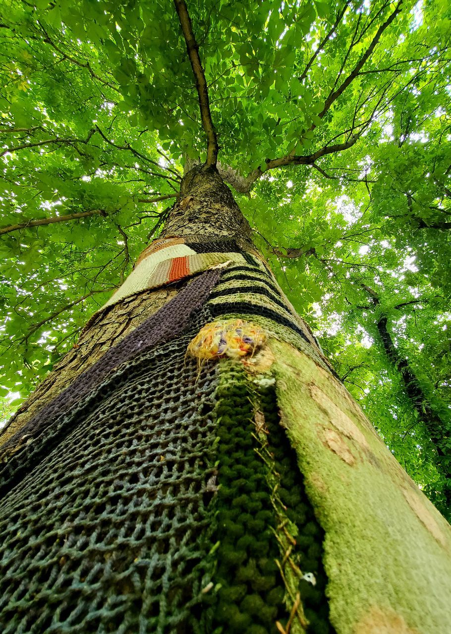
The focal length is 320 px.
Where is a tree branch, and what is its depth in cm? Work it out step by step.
Position in the image: (300, 159)
Edge pixels: (245, 179), (367, 124)
Size in pixels = √((367 − 245)² + (179 − 124)²) = 134 px
Actual size ≈ 200.0 cm
Distance = focal length × actual size ÷ size in pixels = 320 × 200.0 ÷ 134 = 477.6 cm
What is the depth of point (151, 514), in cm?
92.8
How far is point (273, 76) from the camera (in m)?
2.34
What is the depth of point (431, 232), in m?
4.81
